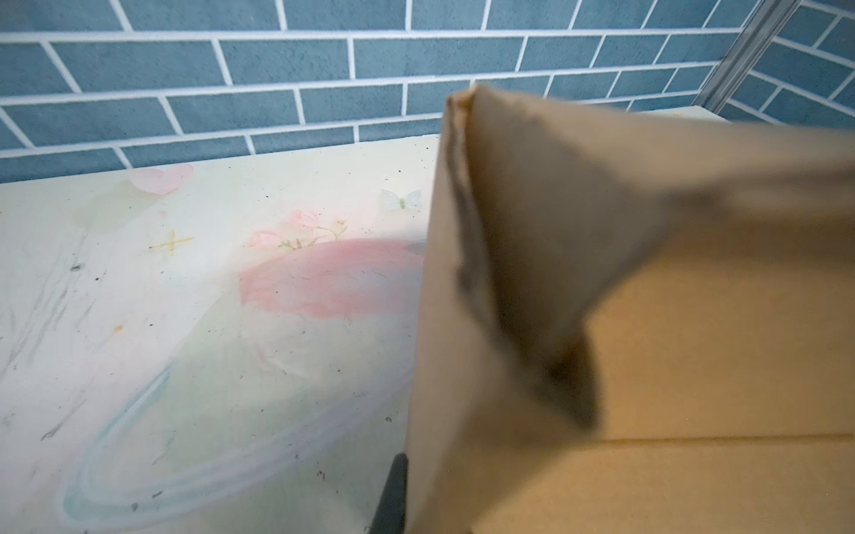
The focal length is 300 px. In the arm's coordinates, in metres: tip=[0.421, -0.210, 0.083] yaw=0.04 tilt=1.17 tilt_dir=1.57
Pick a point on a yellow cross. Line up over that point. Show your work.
Yellow cross: pixel (170, 245)
Where the gripper would land: (398, 502)
Offset right in the image ~ -0.190 m
Offset up in the image ~ 0.164 m
Image right, in the arm's axes = (cos(yaw), sin(yaw)) = (cos(0.04), sin(0.04)) = (0.999, 0.040)
Image up, in the arm's axes = (-sin(yaw), cos(yaw)) = (-0.040, 0.999)
Move = offset right * image right + offset up * image up = -0.190 * (0.999, 0.040) + 0.164 * (-0.040, 0.999) = (-0.196, 0.156) m
Target = tip + move = (0.421, -0.210) + (-0.196, 0.156) = (0.225, -0.054) m
Length of the move = sqrt((-0.196)**2 + 0.156**2) = 0.251 m
Lined up to begin with (within 0.02 m)? 0.251 >= 0.02, so no
